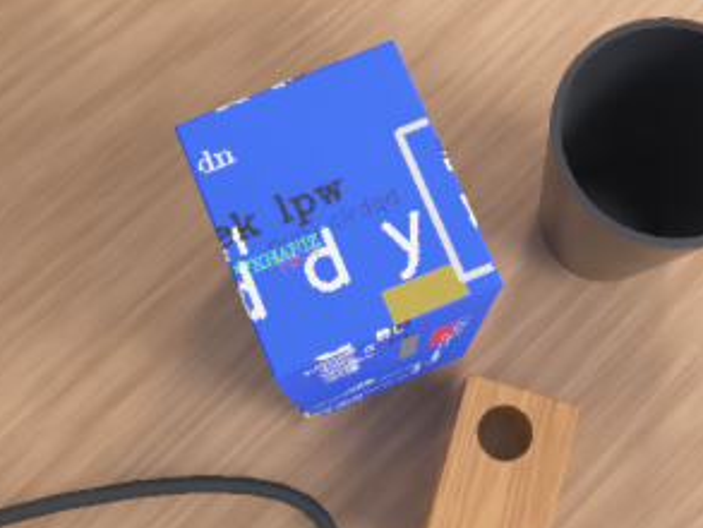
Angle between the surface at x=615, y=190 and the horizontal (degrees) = 0
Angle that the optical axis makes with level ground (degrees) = 79
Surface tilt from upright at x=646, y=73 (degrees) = 5
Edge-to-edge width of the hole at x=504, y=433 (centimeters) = 1.9
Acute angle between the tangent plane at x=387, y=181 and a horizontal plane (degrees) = 0
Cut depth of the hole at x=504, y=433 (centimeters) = 3.0
